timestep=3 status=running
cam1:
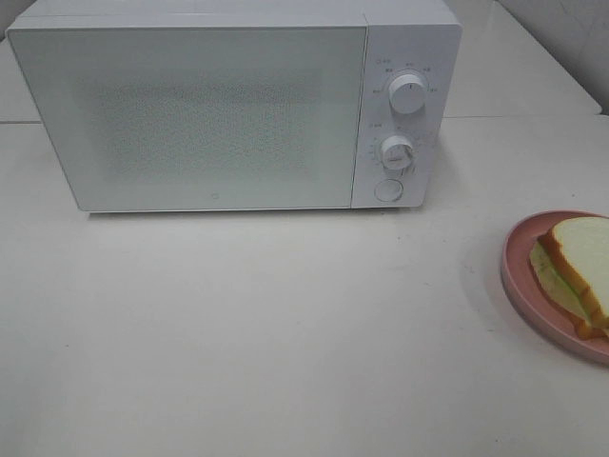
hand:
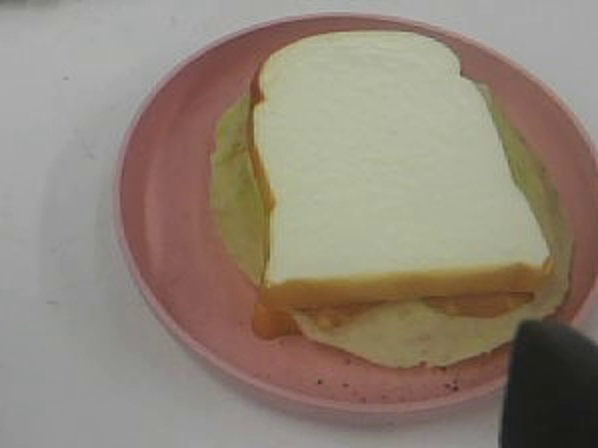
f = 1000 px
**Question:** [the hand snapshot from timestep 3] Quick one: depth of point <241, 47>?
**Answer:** 18.7 in.

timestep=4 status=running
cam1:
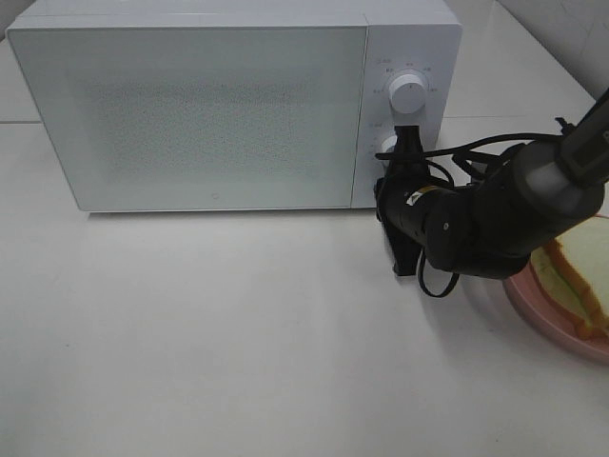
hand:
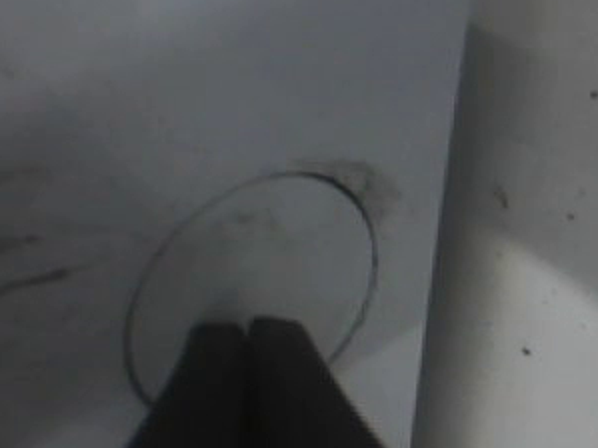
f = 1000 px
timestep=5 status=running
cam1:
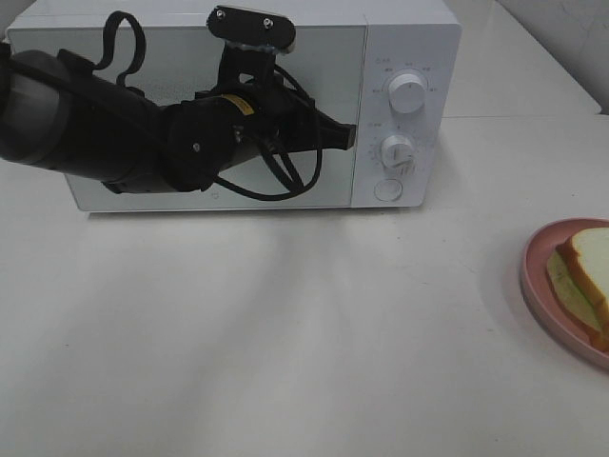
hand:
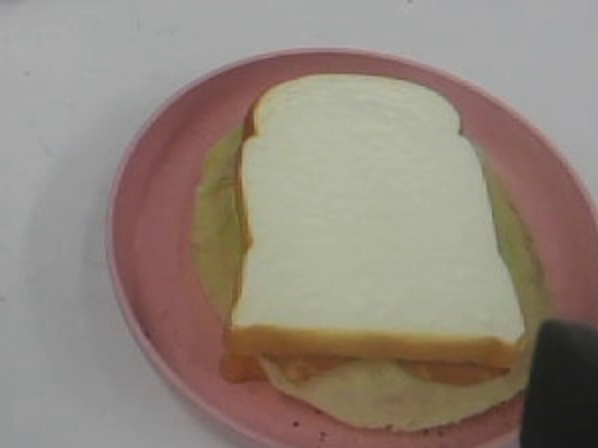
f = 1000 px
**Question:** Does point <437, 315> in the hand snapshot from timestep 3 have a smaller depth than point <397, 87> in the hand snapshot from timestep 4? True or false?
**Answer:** False.

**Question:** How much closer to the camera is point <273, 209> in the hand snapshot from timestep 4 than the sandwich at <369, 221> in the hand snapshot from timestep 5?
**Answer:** 11.0 in.

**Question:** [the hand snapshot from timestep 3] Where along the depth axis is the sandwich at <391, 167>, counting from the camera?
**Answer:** 16.0 in.

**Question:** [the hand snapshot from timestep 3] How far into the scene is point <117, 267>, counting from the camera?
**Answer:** 16.9 in.

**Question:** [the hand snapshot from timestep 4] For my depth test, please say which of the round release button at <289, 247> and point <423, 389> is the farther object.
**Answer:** Point <423, 389>.

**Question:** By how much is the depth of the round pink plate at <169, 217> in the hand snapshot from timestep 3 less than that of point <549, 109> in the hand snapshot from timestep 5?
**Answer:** 3.2 in.

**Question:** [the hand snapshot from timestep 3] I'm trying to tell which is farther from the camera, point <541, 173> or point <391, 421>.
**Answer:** Point <541, 173>.

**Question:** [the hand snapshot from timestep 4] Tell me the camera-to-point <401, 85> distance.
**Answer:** 4.8 in.

